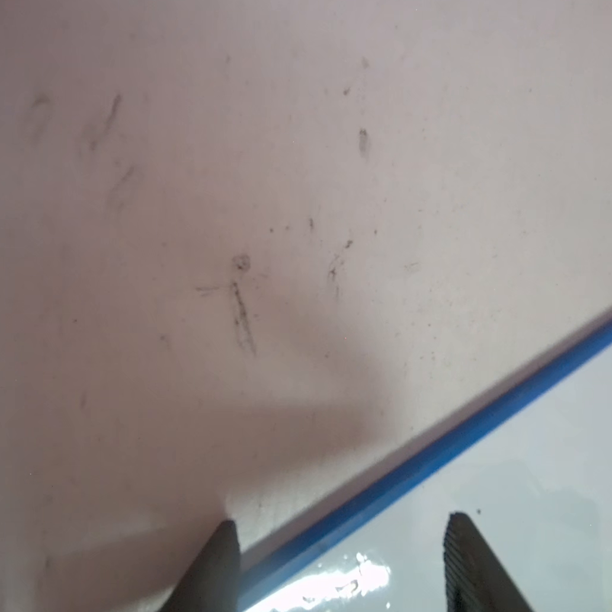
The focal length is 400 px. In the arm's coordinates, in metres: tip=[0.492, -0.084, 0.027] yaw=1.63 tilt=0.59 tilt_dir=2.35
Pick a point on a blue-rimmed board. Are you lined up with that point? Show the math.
Blue-rimmed board: pixel (558, 467)
Spot straight below the gripper: (308, 518)
Offset right in the image ≈ 0.102 m
Offset up in the image ≈ -0.007 m (measured parallel to the ground, though from here the point appears above the landing spot)
Image right, in the arm's axes = (cos(yaw), sin(yaw)) = (cos(1.63), sin(1.63)) = (-0.059, 0.998)
Image up, in the arm's axes = (-sin(yaw), cos(yaw)) = (-0.998, -0.059)
Move = offset right * image right + offset up * image up = 0.102 * (-0.059, 0.998) + (-0.007) * (-0.998, -0.059) = (0.001, 0.102) m
New position = tip + move = (0.492, -0.084) + (0.001, 0.102) = (0.493, 0.018) m
Length of the move = sqrt(0.001^2 + 0.102^2) = 0.102 m
Lined up (within 0.02 m)? 0.102 >= 0.02, so no
